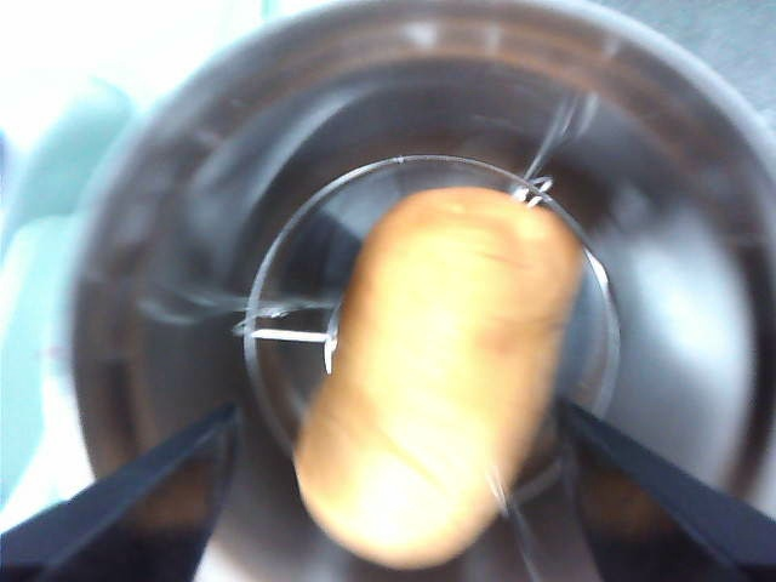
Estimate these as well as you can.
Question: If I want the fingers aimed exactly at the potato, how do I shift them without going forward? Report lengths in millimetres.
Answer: Right 9 millimeters, then up 13 millimeters

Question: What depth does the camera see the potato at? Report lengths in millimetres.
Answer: 118 millimeters

